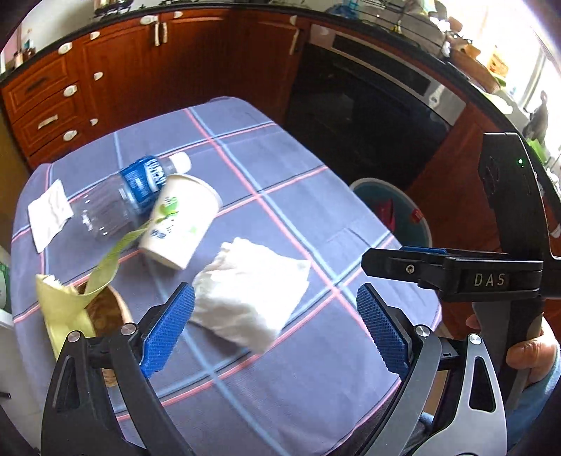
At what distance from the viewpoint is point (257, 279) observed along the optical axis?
0.188 meters

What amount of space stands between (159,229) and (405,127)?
2.192ft

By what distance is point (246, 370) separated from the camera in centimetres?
17.1

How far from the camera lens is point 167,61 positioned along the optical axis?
721 mm

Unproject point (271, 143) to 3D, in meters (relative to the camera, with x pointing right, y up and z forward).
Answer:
(-0.005, 0.150, 0.364)

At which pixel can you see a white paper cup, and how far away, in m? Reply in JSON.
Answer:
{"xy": [181, 223], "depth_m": 0.184}

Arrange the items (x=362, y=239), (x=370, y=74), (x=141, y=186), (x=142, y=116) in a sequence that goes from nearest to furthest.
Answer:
1. (x=141, y=186)
2. (x=362, y=239)
3. (x=370, y=74)
4. (x=142, y=116)

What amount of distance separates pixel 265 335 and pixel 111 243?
0.209m

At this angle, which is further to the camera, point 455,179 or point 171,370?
point 455,179

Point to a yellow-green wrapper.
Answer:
(70, 302)

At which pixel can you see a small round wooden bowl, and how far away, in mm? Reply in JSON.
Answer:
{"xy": [109, 309], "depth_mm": 155}

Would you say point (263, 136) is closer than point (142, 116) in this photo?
Yes

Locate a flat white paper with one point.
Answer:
(49, 214)

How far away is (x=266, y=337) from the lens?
0.170m

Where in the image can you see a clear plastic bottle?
(130, 195)

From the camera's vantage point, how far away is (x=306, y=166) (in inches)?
13.56

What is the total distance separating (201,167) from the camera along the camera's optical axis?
0.303m

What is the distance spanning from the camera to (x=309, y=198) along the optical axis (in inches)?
12.01

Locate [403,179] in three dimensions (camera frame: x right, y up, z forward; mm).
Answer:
(420, 157, 601)

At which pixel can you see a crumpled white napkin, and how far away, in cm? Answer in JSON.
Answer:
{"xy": [251, 293], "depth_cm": 18.2}

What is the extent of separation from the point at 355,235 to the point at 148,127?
16.48 inches

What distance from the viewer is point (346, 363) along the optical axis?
18.7 cm

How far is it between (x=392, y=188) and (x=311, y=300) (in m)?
0.370
